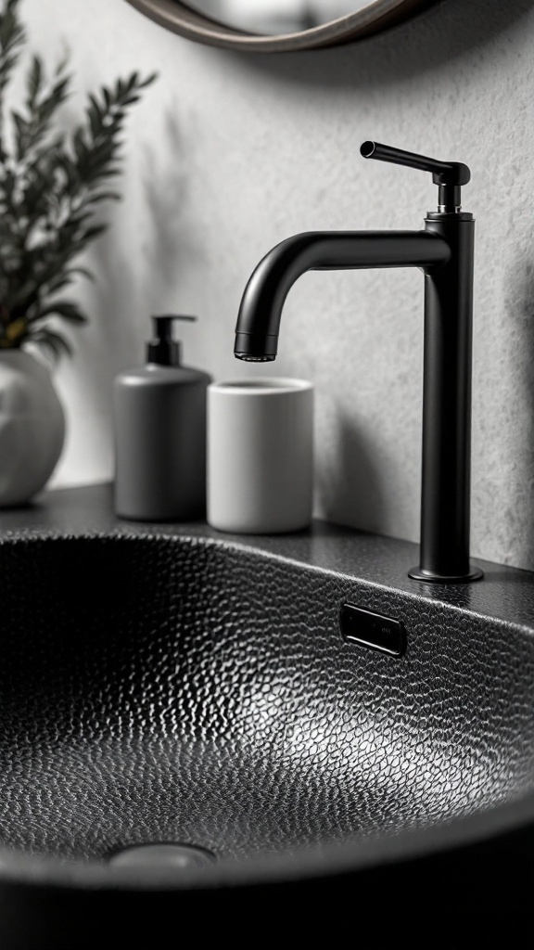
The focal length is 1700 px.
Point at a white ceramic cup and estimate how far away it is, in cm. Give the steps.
Pixel: (260, 455)
Edge pixels: (257, 532), (262, 379)
Apparent size = √((262 - 257)² + (532 - 379)²) = 153 px
Actual size ≈ 11.5 cm
Distance from the camera = focal length × actual size / apparent size = 1700 × 11.5 / 153 = 127.8 cm
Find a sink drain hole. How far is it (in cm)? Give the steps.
Pixel: (162, 857)
Edge pixels: (108, 858), (215, 857)
Apparent size = √((215 - 108)² + (858 - 857)²) = 107 px
Actual size ≈ 6.6 cm
Distance from the camera = focal length × actual size / apparent size = 1700 × 6.6 / 107 = 104.9 cm
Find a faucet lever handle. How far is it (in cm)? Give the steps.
Pixel: (425, 164)
Edge pixels: (364, 142), (459, 186)
Apparent size = √((459 - 364)² + (186 - 142)²) = 105 px
Actual size ≈ 6.8 cm
Distance from the camera = focal length × actual size / apparent size = 1700 × 6.8 / 105 = 110.1 cm
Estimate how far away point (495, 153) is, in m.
1.16
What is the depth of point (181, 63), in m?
1.42
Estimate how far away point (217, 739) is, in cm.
121.0
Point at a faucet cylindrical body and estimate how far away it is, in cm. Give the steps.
Pixel: (447, 406)
Edge pixels: (444, 581), (452, 215)
Apparent size = √((452 - 444)² + (581 - 215)²) = 366 px
Actual size ≈ 24.3 cm
Distance from the camera = focal length × actual size / apparent size = 1700 × 24.3 / 366 = 112.9 cm
